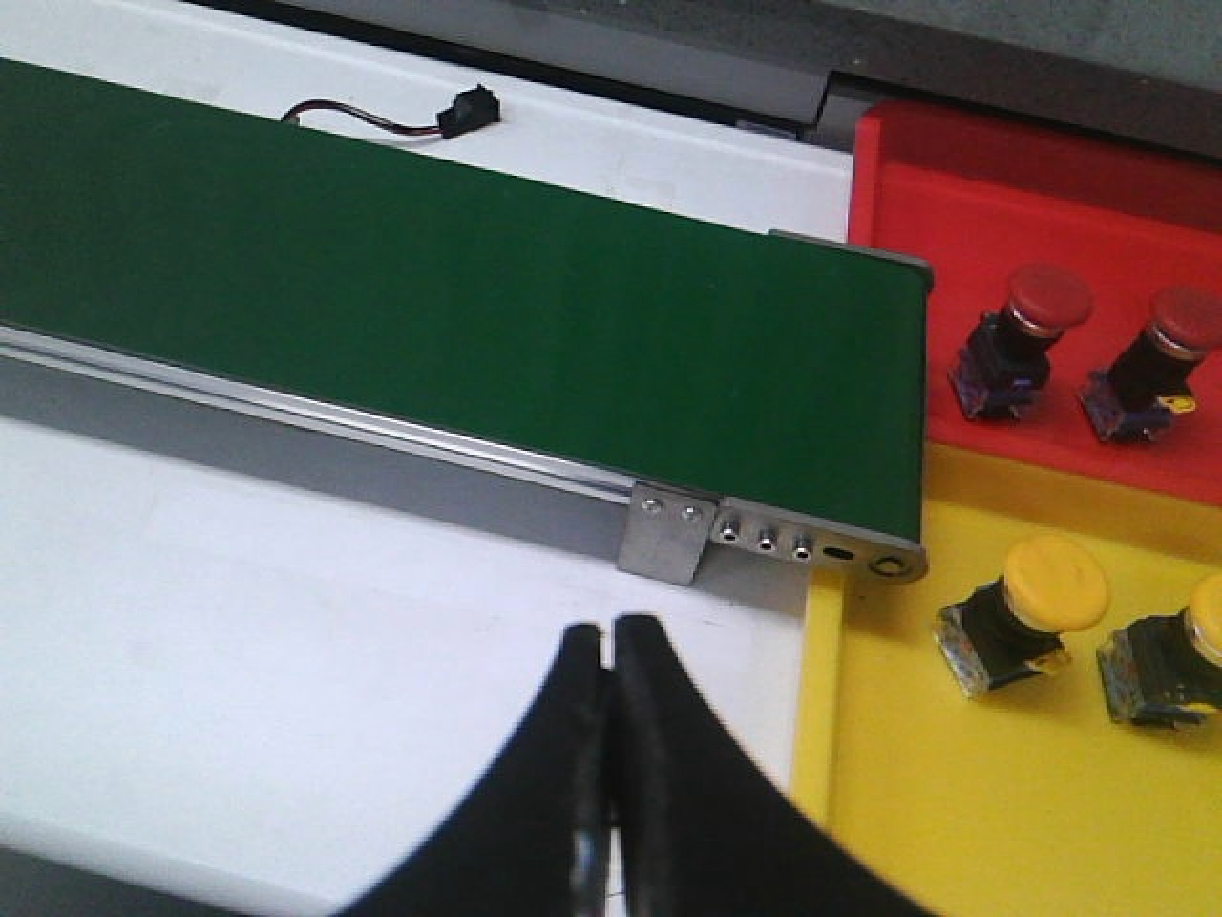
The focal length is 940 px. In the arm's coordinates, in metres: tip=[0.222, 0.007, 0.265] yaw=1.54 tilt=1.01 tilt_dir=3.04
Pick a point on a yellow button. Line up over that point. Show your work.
Yellow button: pixel (1054, 581)
Where the gripper would land: below the image
Gap right in the image ≈ 0.172 m
Gap up in the image ≈ 0.116 m
Image right, in the arm's axes = (cos(yaw), sin(yaw)) = (cos(1.54), sin(1.54)) = (0.031, 1.000)
Image up, in the arm's axes = (-sin(yaw), cos(yaw)) = (-1.000, 0.031)
Move = gap right * image right + gap up * image up = 0.172 * (0.031, 1.000) + 0.116 * (-1.000, 0.031) = (-0.111, 0.176) m
Target = tip + move = (0.222, 0.007) + (-0.111, 0.176) = (0.111, 0.183) m
Length of the move = sqrt((-0.111)^2 + 0.176^2) = 0.208 m
Lined up before the move (within 0.02 m)? 0.208 >= 0.02, so no
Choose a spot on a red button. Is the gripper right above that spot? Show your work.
Red button: pixel (1051, 295)
Where the gripper would land: below the image
Gap right in the image ≈ 0.211 m
Gap up in the image ≈ 0.258 m
Image right, in the arm's axes = (cos(yaw), sin(yaw)) = (cos(1.54), sin(1.54)) = (0.031, 1.000)
Image up, in the arm's axes = (-sin(yaw), cos(yaw)) = (-1.000, 0.031)
Move = gap right * image right + gap up * image up = 0.211 * (0.031, 1.000) + 0.258 * (-1.000, 0.031) = (-0.251, 0.219) m
Target = tip + move = (0.222, 0.007) + (-0.251, 0.219) = (-0.029, 0.226) m
Length of the move = sqrt((-0.251)^2 + 0.219^2) = 0.333 m
Lined up (within 0.02 m)? 0.333 >= 0.02, so no
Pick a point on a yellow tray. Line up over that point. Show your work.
Yellow tray: pixel (1012, 801)
Where the gripper would land: below the image
Gap right in the image ≈ 0.175 m
Gap up in the image ≈ 0.062 m
Image right, in the arm's axes = (cos(yaw), sin(yaw)) = (cos(1.54), sin(1.54)) = (0.031, 1.000)
Image up, in the arm's axes = (-sin(yaw), cos(yaw)) = (-1.000, 0.031)
Move = gap right * image right + gap up * image up = 0.175 * (0.031, 1.000) + 0.062 * (-1.000, 0.031) = (-0.057, 0.177) m
Target = tip + move = (0.222, 0.007) + (-0.057, 0.177) = (0.165, 0.184) m
Length of the move = sqrt((-0.057)^2 + 0.177^2) = 0.186 m
Lined up before the move (within 0.02 m)? 0.186 >= 0.02, so no
